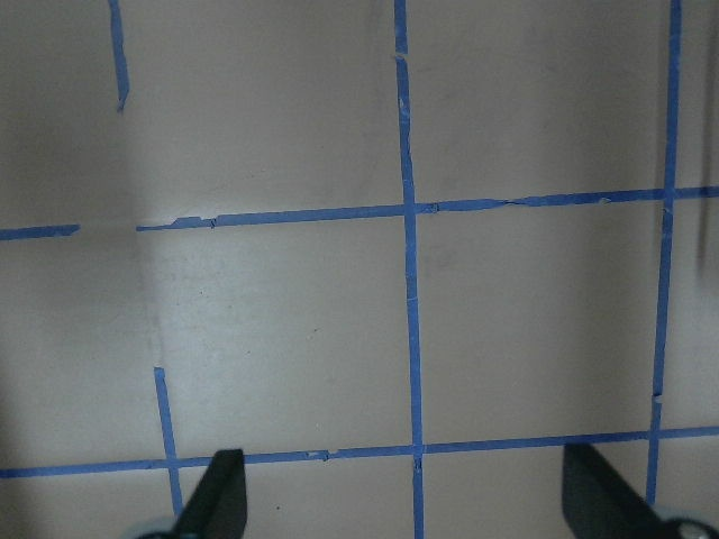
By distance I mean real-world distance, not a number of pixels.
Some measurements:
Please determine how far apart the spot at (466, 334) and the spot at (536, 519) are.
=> 21.6 centimeters
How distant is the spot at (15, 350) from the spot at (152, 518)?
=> 21.7 centimeters
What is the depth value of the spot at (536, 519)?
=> 54.0 centimeters
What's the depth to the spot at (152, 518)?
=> 53.7 centimeters
